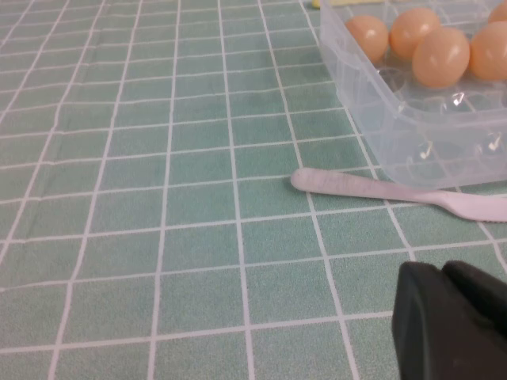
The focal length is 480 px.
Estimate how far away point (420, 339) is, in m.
0.098
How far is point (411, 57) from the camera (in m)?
0.419
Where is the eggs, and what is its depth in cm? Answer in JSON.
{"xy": [441, 58], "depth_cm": 37.7}
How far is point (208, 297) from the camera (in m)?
0.265
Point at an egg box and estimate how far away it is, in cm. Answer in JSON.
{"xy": [396, 151], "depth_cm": 29.5}
